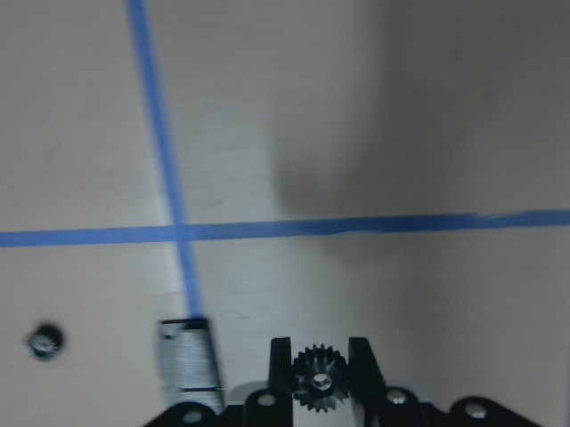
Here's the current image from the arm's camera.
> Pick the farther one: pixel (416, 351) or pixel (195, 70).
Pixel (416, 351)
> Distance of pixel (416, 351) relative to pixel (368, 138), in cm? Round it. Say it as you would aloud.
Fourteen centimetres
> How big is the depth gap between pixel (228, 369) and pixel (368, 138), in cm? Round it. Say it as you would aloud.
Four centimetres
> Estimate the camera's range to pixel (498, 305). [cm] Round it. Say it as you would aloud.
Twenty-five centimetres
